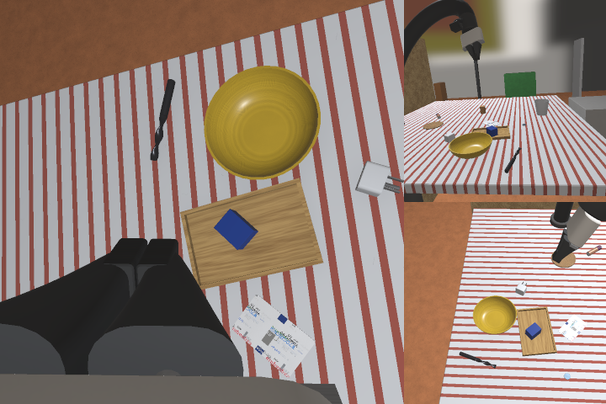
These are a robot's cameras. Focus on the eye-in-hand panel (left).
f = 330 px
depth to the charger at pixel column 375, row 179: 34.0cm.
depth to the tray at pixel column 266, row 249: 39.8cm.
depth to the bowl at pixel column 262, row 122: 41.7cm.
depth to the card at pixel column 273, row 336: 38.5cm.
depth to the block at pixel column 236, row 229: 38.3cm.
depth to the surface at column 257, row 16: 127.9cm.
